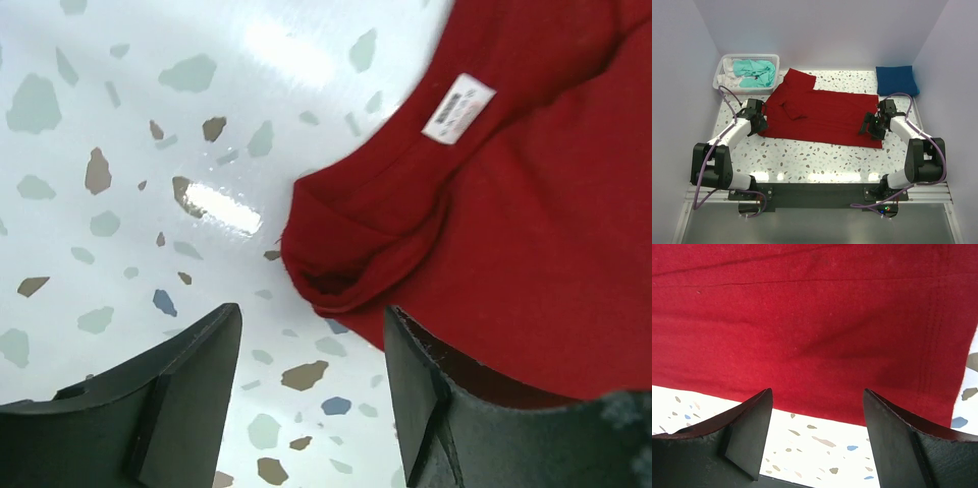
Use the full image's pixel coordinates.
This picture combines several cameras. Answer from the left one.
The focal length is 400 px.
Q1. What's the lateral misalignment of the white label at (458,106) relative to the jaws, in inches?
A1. That's 2.4 inches right.

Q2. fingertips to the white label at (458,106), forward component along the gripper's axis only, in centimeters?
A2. 7.0 centimeters along the approach axis.

